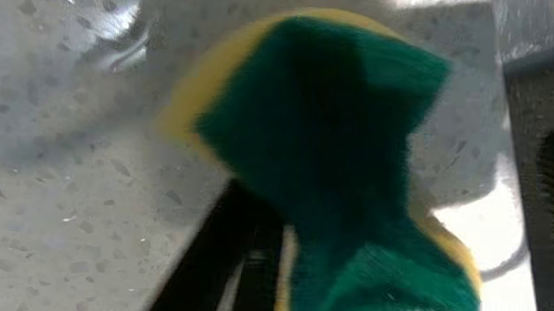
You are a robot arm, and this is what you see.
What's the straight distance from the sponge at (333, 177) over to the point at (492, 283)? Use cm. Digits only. 8.4
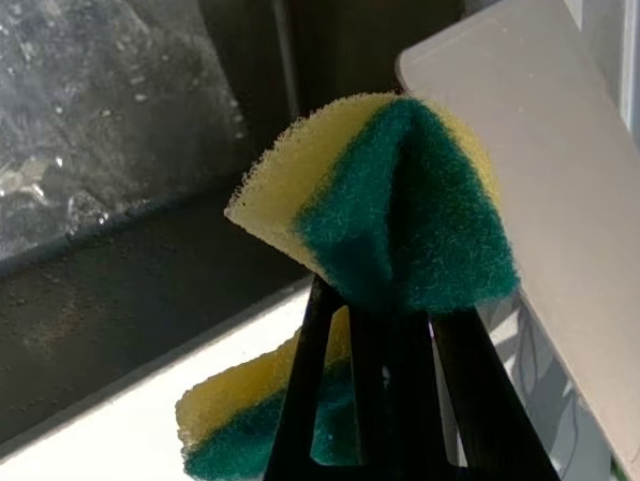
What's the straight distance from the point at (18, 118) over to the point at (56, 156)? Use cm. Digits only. 3.9
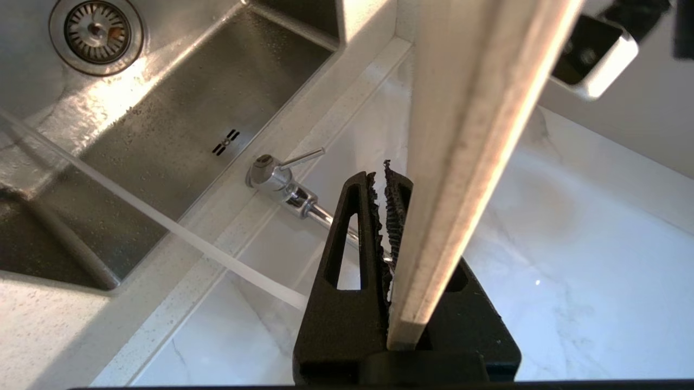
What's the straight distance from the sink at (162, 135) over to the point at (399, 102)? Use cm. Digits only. 41.4
